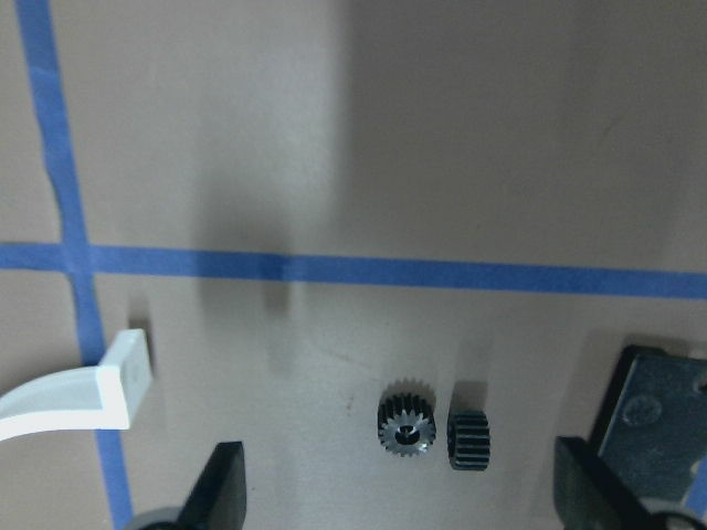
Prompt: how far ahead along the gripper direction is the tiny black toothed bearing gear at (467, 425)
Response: About 2.6 cm

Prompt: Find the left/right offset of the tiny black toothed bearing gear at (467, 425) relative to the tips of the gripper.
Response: Right by 2.8 cm

